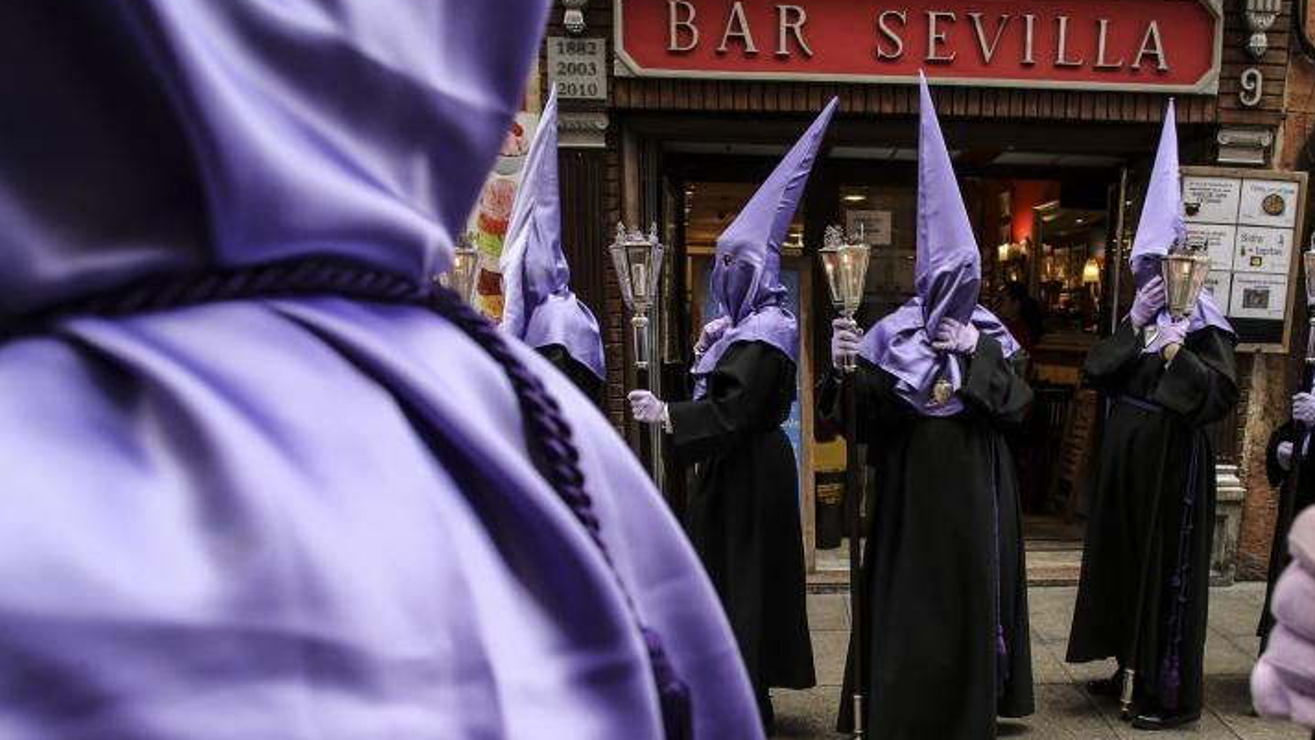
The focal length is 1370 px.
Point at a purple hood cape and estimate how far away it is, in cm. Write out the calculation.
Location: (934, 283)
Edge pixels: (926, 80), (926, 416)
Size in the image = 416 - 80 = 336 px
True size ≈ 106.5 cm
Depth = focal length × true size / size in the image = 1370 × 106.5 / 336 = 434.2 cm
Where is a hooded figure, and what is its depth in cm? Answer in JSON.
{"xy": [943, 493], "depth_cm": 439.5}
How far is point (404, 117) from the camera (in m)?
1.350
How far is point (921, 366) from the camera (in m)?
4.358
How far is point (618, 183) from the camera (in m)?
6.350
